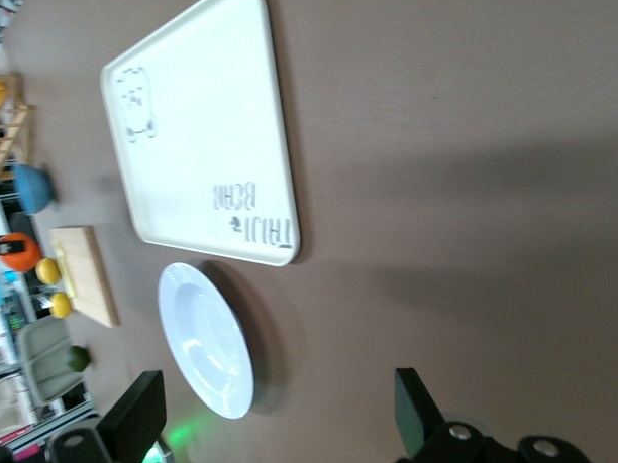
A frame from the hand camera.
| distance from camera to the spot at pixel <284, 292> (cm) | 41.9 |
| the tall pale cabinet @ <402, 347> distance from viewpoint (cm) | Not found |
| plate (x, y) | <204, 340> |
